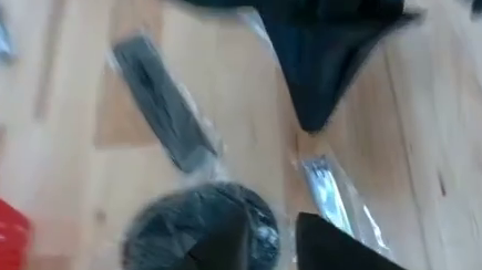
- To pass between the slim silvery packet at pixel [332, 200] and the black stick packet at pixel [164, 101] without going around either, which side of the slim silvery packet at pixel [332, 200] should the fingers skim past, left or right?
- Left.
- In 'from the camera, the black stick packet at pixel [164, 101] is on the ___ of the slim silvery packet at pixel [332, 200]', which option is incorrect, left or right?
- Right.
